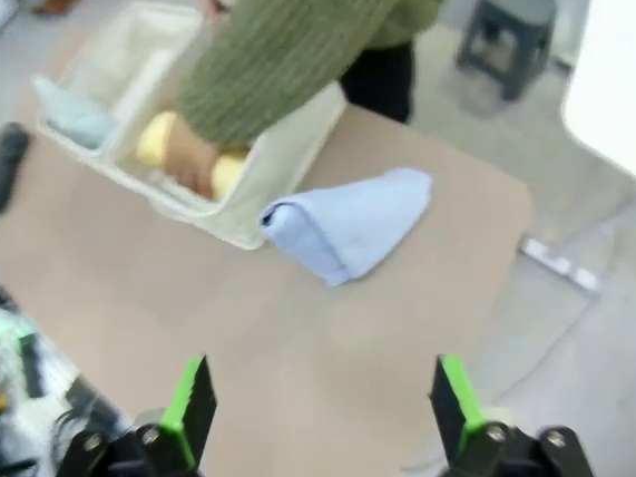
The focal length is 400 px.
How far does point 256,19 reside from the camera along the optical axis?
332mm

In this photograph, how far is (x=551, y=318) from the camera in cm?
130.0

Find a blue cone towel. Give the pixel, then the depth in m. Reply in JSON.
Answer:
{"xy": [346, 222], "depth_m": 0.428}

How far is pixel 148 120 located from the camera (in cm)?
54.0

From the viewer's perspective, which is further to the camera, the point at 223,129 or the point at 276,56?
the point at 223,129

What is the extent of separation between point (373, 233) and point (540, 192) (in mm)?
1258

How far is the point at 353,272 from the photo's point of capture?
19.35 inches

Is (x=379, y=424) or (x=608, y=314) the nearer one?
(x=379, y=424)

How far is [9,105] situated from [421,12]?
2844 millimetres

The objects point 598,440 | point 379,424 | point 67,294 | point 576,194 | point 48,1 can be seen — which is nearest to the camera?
point 379,424

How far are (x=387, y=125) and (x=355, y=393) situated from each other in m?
0.39

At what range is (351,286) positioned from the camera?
535 millimetres

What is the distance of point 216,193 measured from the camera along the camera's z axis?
1.655 feet

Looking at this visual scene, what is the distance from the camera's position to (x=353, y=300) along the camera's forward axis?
53.0cm

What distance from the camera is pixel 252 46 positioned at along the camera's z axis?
13.72 inches

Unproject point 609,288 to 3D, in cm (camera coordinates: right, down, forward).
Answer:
(113.5, 18.0, 127.0)

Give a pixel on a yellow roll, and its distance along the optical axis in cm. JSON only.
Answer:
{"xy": [157, 137], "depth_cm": 54.6}

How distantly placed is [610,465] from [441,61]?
1845mm

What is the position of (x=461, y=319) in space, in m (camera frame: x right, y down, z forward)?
(0.189, 0.105, 0.499)
